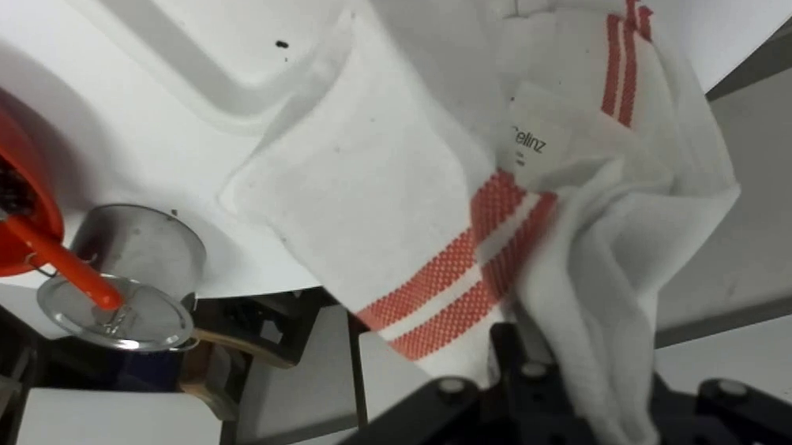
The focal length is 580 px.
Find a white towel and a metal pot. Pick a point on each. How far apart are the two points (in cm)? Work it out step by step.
White towel: at (486, 166), depth: about 14.7 cm
Metal pot: at (135, 243), depth: about 39.0 cm
Offset across the image: about 21.7 cm
Depth offset = 39.0 - 14.7 = 24.3 cm
Distance = sqrt(offset across the image^2 + depth offset^2) = sqrt(21.7^2 + 24.3^2) = 32.6 cm
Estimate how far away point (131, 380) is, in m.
1.197
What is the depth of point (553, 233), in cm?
14.2
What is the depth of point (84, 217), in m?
0.401
